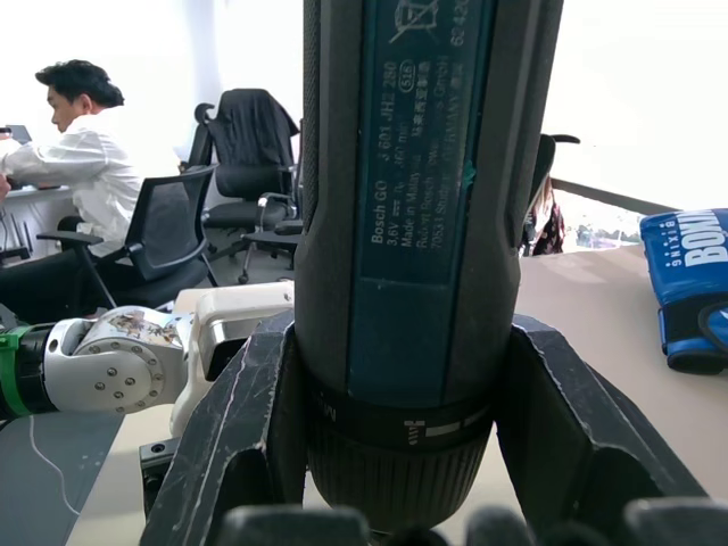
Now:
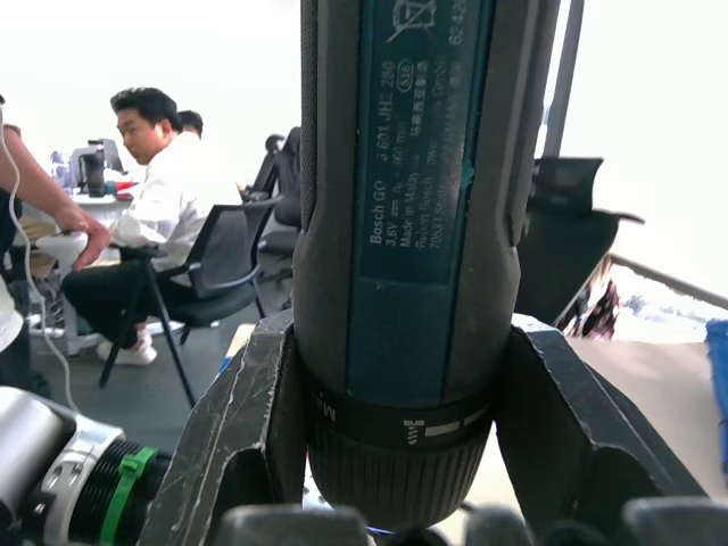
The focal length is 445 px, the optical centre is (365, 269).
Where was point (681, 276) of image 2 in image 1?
[618, 190]
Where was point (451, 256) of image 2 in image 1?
on the gripper
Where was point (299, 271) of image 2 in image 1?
on the gripper
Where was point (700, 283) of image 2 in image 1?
[635, 193]
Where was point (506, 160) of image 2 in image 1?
on the gripper
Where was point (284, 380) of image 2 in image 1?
on the gripper
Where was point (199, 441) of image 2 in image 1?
on the gripper
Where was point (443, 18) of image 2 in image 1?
on the gripper
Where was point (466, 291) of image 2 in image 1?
on the gripper
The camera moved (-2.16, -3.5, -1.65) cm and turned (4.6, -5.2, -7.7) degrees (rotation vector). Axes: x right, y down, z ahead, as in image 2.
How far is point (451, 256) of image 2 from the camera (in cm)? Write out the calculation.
In image 1: it moves with the camera, so can't triangulate
Estimated depth: about 6.2 cm
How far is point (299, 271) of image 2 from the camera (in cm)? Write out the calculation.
In image 1: it moves with the camera, so can't triangulate
Estimated depth: about 7.0 cm
